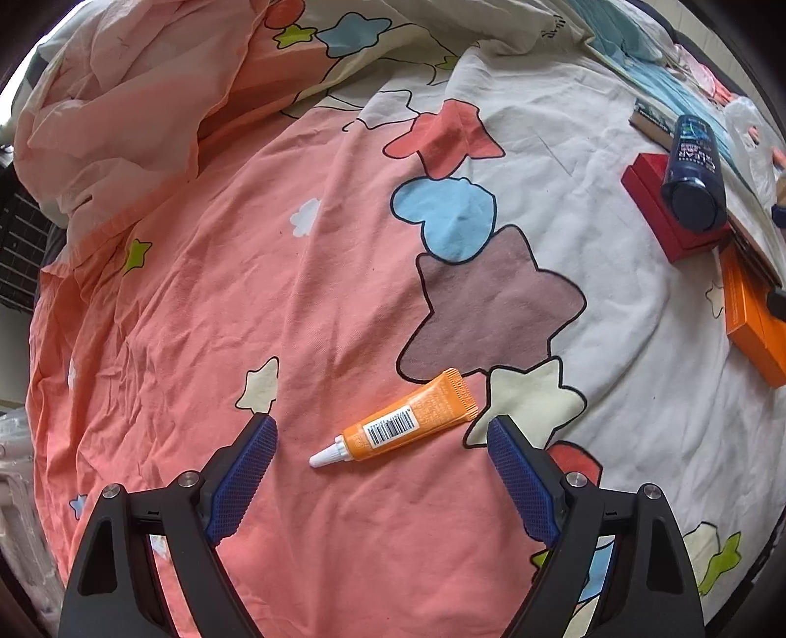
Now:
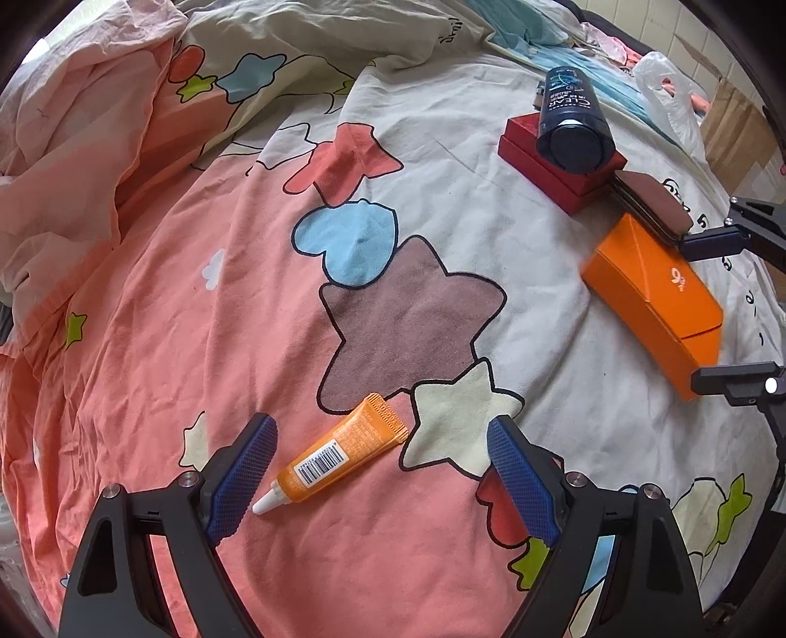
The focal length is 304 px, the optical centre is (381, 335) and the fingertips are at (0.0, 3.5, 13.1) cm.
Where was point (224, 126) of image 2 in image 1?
[320, 79]
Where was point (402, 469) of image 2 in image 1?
[464, 445]
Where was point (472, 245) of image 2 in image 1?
[563, 247]
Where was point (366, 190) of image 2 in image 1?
[468, 170]
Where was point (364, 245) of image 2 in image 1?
[463, 223]
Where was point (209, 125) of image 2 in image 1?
[305, 75]
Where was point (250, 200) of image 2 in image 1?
[350, 156]
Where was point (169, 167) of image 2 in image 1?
[258, 110]
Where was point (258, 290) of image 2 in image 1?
[350, 246]
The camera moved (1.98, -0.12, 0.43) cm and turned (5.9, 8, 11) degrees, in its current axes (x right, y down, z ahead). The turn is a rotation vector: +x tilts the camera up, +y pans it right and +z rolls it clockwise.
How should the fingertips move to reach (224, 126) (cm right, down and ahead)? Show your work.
Match in image 1: (320, 79)
Lens distortion: too large to triangulate
Depth by eye ≈ 19.3 cm
Right of the camera ≈ -13.8 cm
Down from the camera ≈ -18.4 cm
Offset = (right, down, depth) - fingertips = (-13.8, -18.4, 19.3) - (0.0, 3.5, 13.1) = (-13.8, -21.9, 6.2) cm
Between the fingers? no
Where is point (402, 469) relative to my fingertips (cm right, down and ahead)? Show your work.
Match in image 1: (464, 445)
Lens distortion: too large to triangulate
Depth by eye ≈ 11.5 cm
Right of the camera ≈ 0.9 cm
Down from the camera ≈ 5.4 cm
Offset = (right, down, depth) - fingertips = (0.9, 5.4, 11.5) - (0.0, 3.5, 13.1) = (0.9, 1.9, -1.6) cm
Between the fingers? maybe
